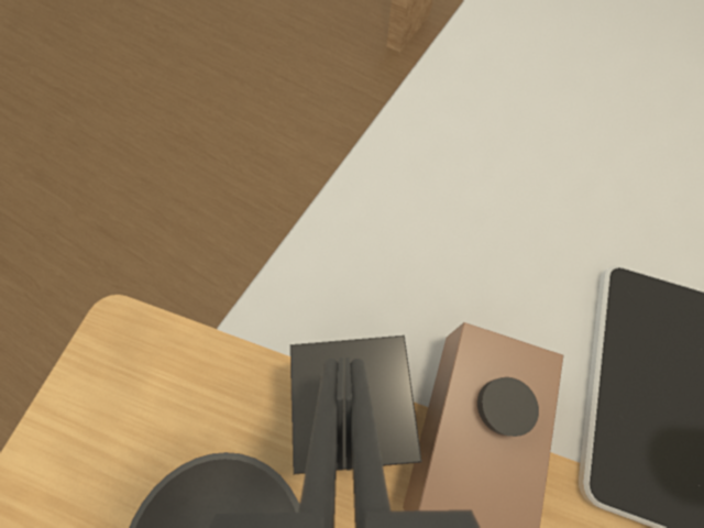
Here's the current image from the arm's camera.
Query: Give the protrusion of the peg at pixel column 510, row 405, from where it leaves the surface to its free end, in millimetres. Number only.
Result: 9
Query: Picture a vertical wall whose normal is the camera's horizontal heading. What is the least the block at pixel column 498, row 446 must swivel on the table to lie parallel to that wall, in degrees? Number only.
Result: 71
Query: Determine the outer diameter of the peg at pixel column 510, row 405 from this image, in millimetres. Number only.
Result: 26
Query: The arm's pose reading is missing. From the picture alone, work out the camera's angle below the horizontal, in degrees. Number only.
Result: 68
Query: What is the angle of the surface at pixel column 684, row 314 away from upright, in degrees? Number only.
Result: 90
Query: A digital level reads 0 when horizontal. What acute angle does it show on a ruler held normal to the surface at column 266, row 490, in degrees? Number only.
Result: 47
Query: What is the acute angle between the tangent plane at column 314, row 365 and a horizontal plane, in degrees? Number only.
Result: 0
